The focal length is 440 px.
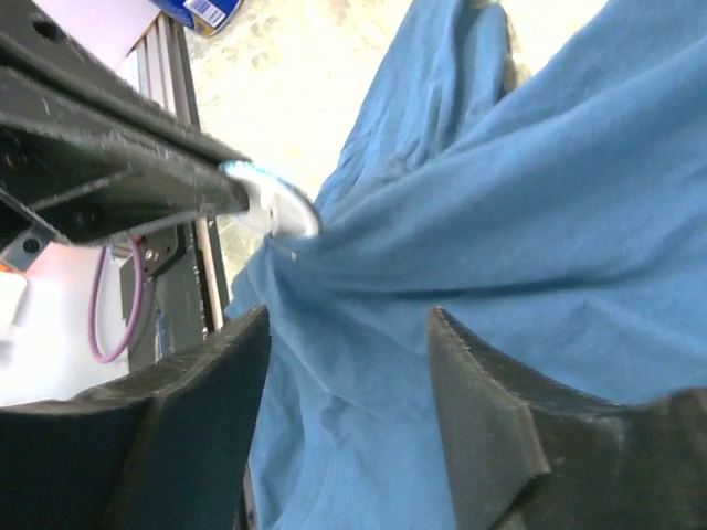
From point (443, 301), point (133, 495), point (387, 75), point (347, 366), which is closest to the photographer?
point (133, 495)

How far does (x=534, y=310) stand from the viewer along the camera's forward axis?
20.4cm

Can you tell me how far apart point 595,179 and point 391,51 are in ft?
0.633

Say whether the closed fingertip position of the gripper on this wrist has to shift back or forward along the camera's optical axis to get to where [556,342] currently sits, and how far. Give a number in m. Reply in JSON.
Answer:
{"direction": "forward", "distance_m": 0.052}

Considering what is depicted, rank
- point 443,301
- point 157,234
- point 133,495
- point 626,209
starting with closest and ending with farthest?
point 133,495 → point 626,209 → point 443,301 → point 157,234

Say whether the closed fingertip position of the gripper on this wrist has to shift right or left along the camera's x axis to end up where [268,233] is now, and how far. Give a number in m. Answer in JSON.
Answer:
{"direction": "left", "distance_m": 0.029}

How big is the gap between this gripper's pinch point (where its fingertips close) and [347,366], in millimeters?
109

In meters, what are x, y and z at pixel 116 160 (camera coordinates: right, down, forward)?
(-0.082, -0.034, 0.144)

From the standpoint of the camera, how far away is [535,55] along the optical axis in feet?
0.835

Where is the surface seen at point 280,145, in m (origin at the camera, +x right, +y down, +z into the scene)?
(-0.071, -0.103, 0.378)

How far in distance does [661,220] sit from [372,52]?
9.51 inches

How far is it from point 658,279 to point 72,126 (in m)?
0.232

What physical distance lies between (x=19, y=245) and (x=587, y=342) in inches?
9.44

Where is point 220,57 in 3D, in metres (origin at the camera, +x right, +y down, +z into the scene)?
(-0.158, -0.229, 0.480)

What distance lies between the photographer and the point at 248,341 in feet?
0.388

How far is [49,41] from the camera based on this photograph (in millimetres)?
138

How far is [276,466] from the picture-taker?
279 millimetres

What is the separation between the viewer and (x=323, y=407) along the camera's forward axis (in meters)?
0.269

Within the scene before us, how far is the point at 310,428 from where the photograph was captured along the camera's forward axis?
0.273 metres

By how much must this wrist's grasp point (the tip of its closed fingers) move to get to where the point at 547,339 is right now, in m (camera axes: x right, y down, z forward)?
(0.092, 0.017, 0.052)

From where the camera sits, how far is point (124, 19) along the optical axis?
600 millimetres

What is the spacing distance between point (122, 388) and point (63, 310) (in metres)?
0.591

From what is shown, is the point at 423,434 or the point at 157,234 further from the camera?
the point at 157,234

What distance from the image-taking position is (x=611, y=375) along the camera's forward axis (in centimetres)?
19.1

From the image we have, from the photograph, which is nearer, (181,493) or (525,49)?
(181,493)

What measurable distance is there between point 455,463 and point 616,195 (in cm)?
15.3

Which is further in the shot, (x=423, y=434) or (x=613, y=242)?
(x=423, y=434)
